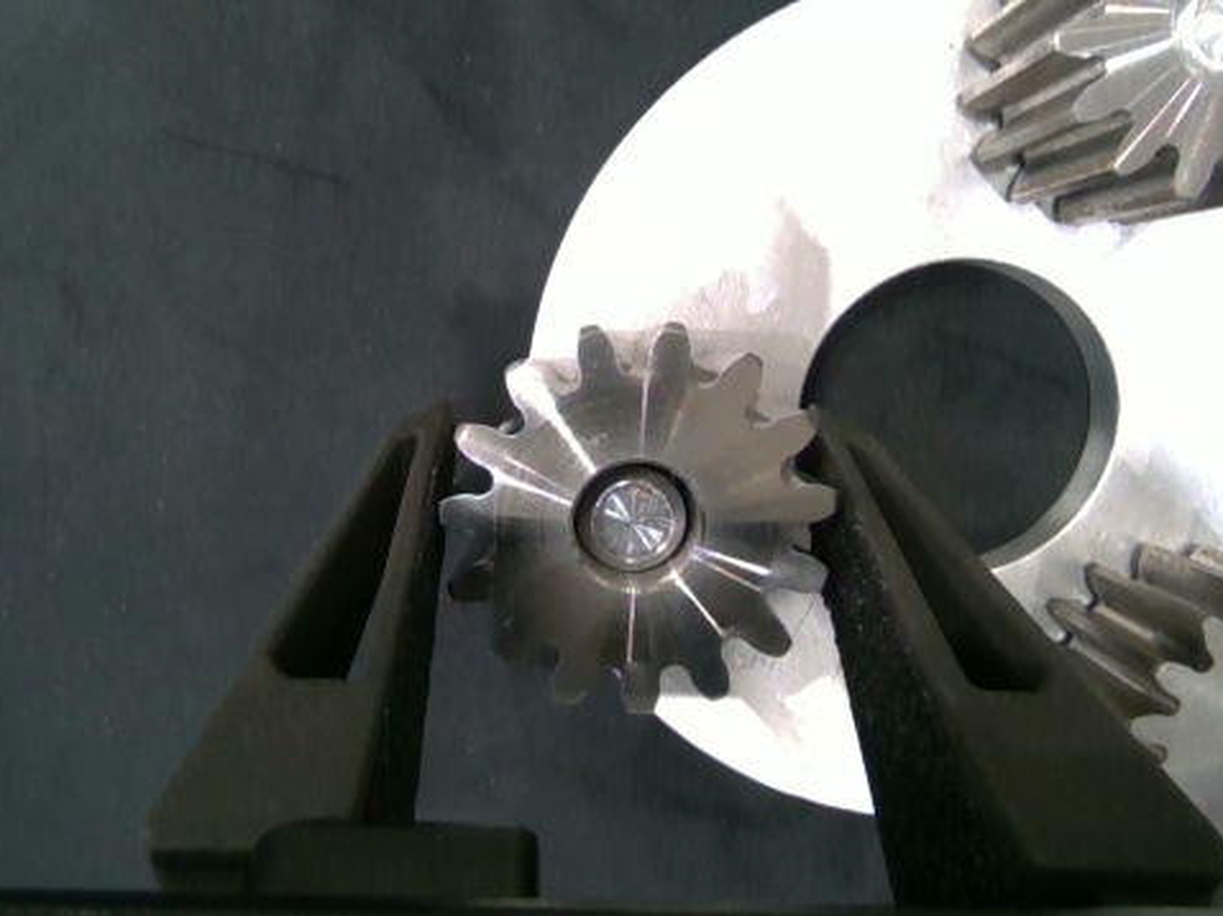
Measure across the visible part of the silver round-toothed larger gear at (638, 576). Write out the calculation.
Real size: about 5.4 cm
Opposite edges: (632, 342), (643, 711)
Apparent size = sqrt((643 - 632)^2 + (711 - 342)^2) = 369 px
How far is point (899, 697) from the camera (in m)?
0.09
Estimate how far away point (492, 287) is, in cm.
13.8
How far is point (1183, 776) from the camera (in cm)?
11.5
